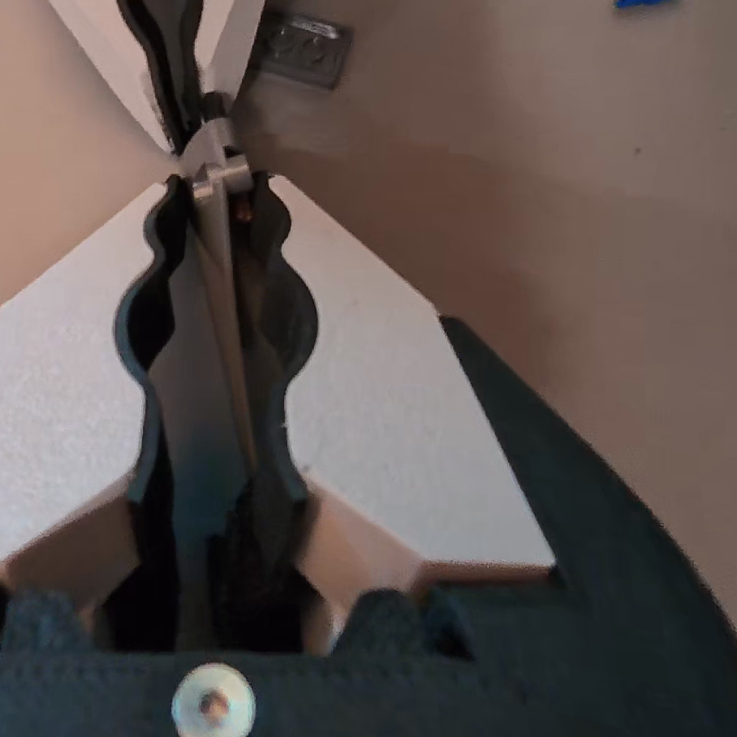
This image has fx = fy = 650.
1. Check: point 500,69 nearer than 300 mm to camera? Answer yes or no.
Yes
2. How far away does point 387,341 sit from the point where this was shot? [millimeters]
93 mm
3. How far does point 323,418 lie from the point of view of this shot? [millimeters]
81 mm
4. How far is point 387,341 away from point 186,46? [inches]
3.0 in
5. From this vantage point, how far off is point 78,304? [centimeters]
8.9 cm
